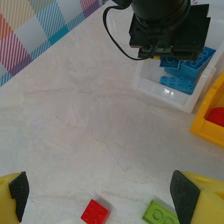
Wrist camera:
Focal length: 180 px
### The lime green brick at x=159, y=214, left of the hand or right of it?
right

### What planar nudge makes the fingers point straight at the small red square brick at x=95, y=211? I need it in metres. Count right and up as positive.
[-0.003, -0.178]

### Is moving up or moving down in the wrist cam view what aims the gripper at the lime green brick at x=159, y=214?
down

